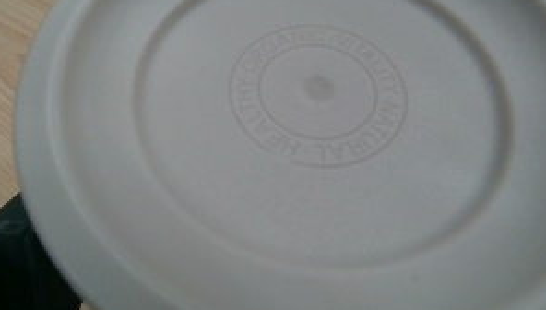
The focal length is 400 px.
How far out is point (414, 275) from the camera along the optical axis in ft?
0.210

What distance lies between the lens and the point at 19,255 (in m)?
0.060

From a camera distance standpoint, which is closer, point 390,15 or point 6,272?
point 6,272

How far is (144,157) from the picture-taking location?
71 millimetres

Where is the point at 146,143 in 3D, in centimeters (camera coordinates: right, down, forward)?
(-2.3, -0.2, 7.3)

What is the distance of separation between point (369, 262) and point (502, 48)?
55 millimetres

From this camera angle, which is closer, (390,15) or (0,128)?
(390,15)

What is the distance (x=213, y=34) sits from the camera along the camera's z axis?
0.280 feet

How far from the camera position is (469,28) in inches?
3.48

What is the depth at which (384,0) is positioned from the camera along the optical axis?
0.302 ft

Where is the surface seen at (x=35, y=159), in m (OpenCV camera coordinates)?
(-0.039, 0.001, 0.063)

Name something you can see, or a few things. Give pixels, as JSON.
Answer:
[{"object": "round grey plastic lid", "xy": [323, 141]}]

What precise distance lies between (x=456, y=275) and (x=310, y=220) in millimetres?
24

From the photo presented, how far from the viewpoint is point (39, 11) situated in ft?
0.610

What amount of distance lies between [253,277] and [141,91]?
0.042 m

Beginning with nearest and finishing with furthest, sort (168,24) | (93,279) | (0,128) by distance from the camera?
(93,279) < (168,24) < (0,128)

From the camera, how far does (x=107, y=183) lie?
0.066 m

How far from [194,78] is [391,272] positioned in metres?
0.051
